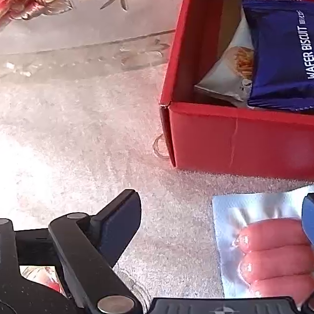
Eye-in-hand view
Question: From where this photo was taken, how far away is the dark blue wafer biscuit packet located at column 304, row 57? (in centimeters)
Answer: about 20.2 cm

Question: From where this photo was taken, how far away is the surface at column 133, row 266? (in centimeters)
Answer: about 19.8 cm

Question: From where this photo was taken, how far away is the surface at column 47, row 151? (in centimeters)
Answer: about 23.6 cm

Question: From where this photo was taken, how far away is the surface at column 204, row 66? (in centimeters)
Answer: about 24.0 cm

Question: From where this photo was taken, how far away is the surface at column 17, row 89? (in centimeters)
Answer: about 26.2 cm

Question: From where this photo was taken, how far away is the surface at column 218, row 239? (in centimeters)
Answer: about 20.0 cm

